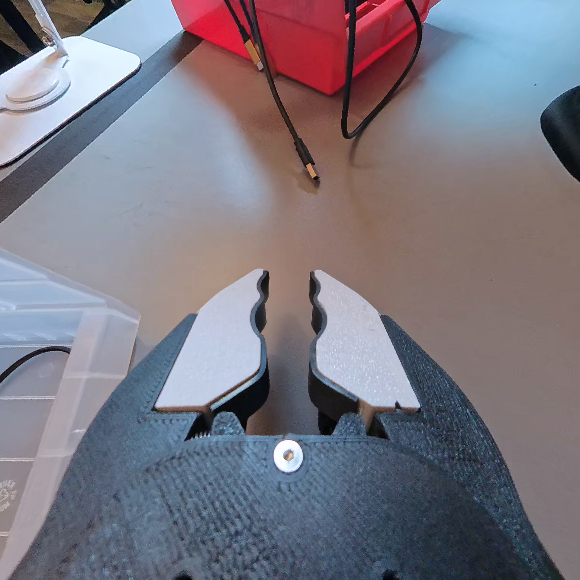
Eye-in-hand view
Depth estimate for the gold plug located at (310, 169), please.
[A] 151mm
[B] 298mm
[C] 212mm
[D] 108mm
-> [C]
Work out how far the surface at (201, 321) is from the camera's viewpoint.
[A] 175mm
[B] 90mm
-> [B]
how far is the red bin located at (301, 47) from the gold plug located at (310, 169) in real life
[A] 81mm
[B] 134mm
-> [B]
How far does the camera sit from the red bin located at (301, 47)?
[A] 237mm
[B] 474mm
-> [A]
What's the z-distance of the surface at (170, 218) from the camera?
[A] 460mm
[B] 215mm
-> [B]
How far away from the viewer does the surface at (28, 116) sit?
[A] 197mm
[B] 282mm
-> [B]
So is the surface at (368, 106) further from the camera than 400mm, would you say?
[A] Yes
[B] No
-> [B]
